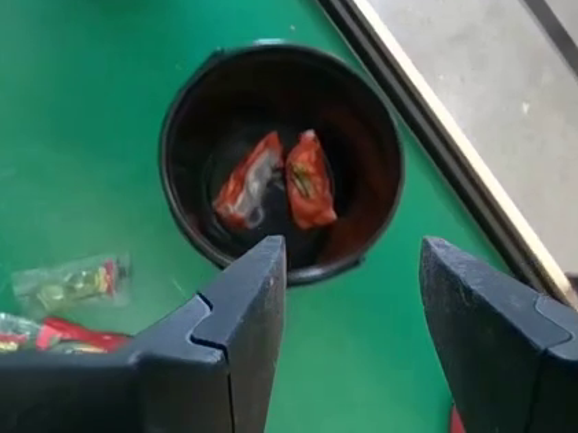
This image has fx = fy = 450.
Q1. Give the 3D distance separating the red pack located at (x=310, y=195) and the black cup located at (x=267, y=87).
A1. 94 millimeters

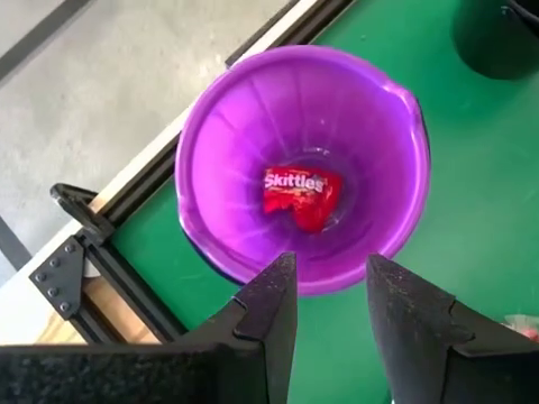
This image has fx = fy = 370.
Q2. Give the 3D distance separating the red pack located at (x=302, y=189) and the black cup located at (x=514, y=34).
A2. 213 millimeters

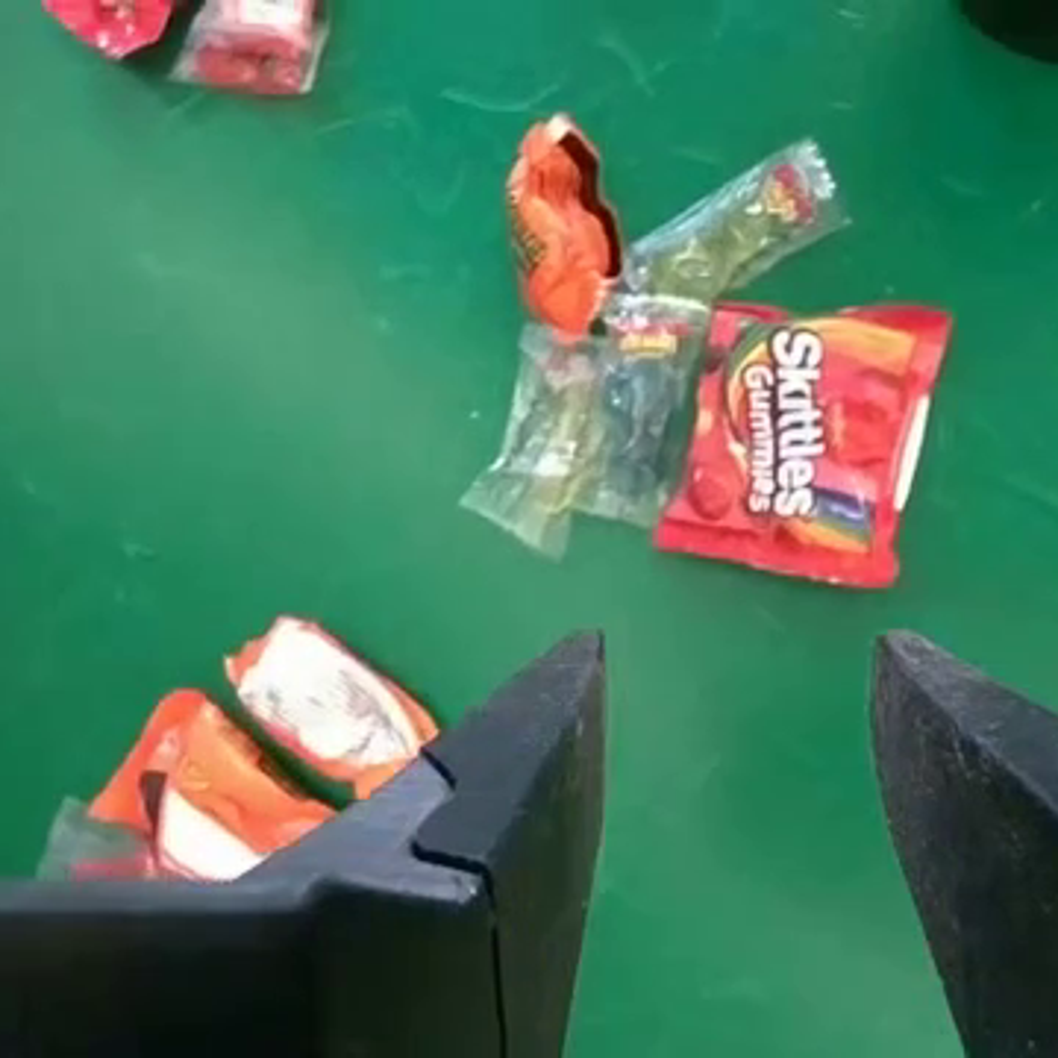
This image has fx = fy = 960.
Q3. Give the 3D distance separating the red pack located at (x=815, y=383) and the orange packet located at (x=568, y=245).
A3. 95 millimeters

